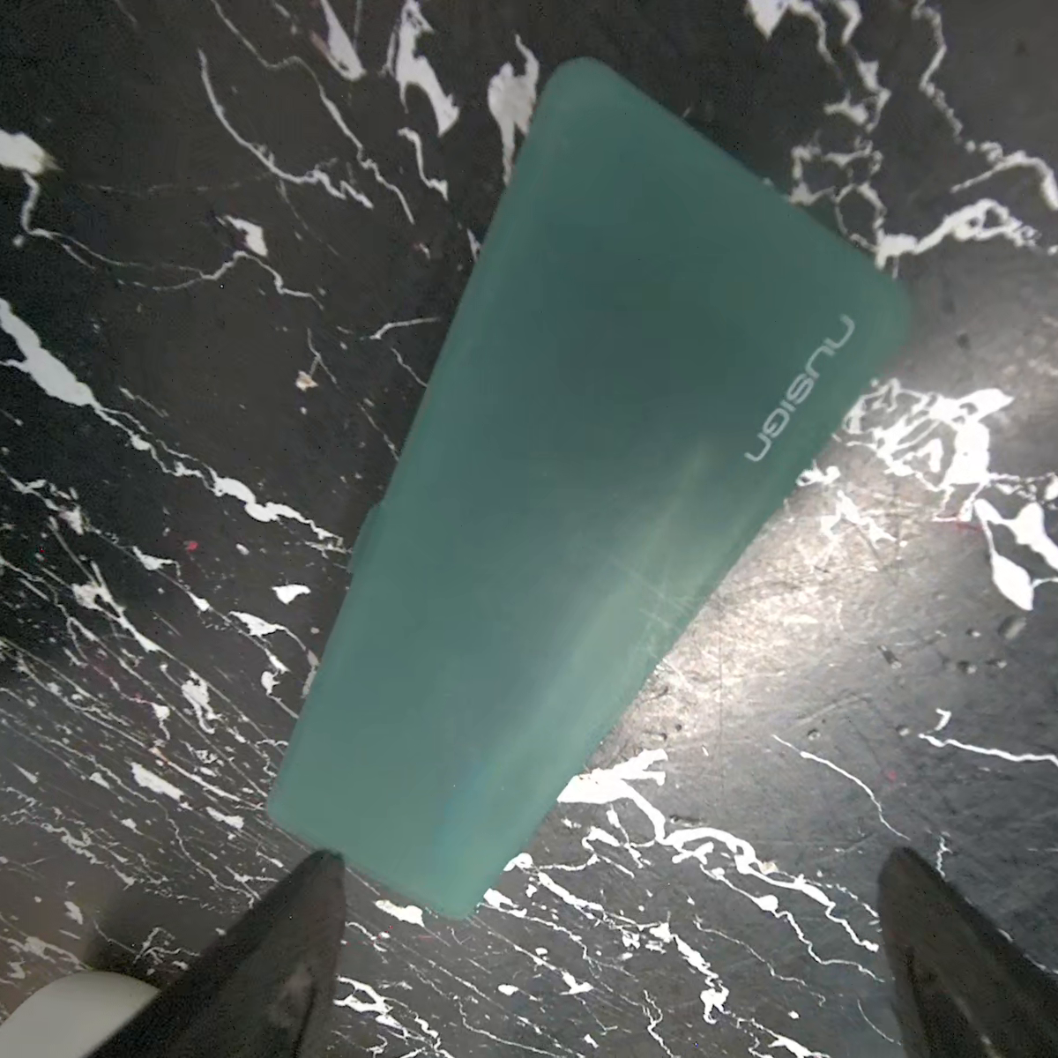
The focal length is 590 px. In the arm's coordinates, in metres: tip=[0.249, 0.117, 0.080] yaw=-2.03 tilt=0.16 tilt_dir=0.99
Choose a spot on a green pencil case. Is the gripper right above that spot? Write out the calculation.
Green pencil case: pixel (674, 332)
Where the gripper would land: (652, 685)
Gap right in the image ~ 0.001 m
Gap up in the image ~ 0.072 m
Image right, in the arm's axes = (cos(yaw), sin(yaw)) = (cos(-2.03), sin(-2.03)) = (-0.443, -0.896)
Image up, in the arm's axes = (-sin(yaw), cos(yaw)) = (0.896, -0.443)
Move = gap right * image right + gap up * image up = 0.001 * (-0.443, -0.896) + 0.072 * (0.896, -0.443) = (0.064, -0.033) m
New position = tip + move = (0.249, 0.117) + (0.064, -0.033) = (0.313, 0.084) m
Length of the move = sqrt(0.064**2 + (-0.033)**2) = 0.072 m
Lined up (within 0.02 m)? 0.072 >= 0.02, so no
